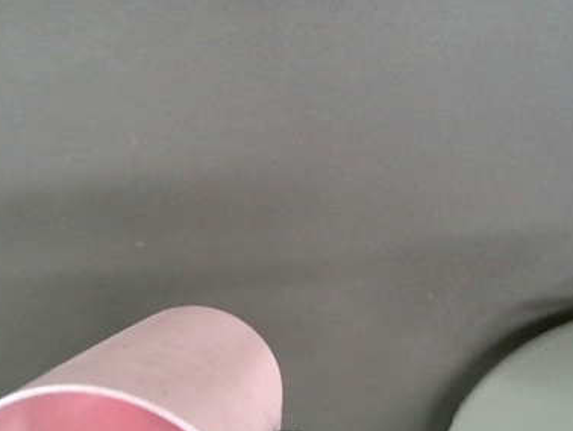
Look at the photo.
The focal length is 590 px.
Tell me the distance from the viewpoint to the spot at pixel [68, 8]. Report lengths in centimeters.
I'd say 31.7cm.
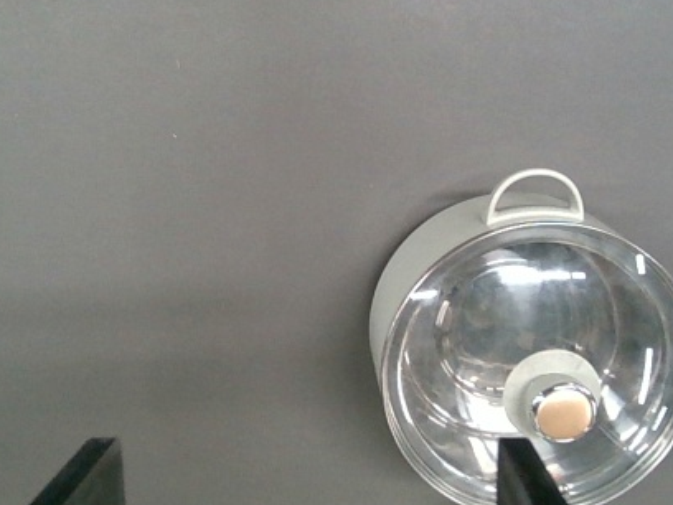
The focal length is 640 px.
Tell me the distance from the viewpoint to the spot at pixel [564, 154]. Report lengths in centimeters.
I'd say 57.1cm.
